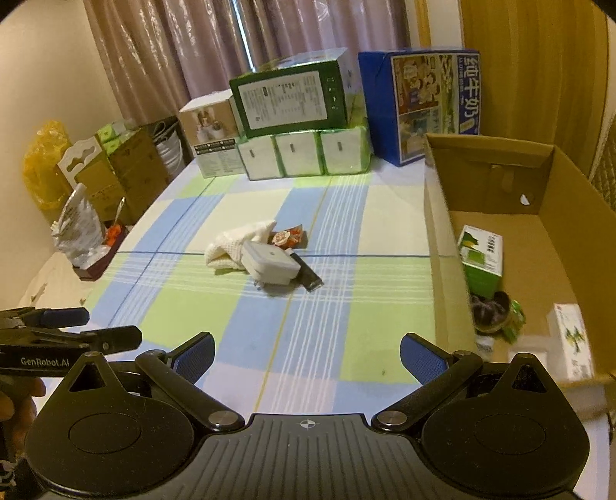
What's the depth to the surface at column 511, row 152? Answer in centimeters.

Approximately 30.1 cm.

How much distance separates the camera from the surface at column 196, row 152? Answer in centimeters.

Maybe 59.7 cm.

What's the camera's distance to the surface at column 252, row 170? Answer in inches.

Depth: 22.2 in.

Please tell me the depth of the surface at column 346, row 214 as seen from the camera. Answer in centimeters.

Roughly 45.0 cm from the viewpoint.

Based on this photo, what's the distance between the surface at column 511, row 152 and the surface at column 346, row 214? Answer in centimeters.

~27.5 cm

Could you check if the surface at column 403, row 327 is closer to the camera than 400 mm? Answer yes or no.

Yes

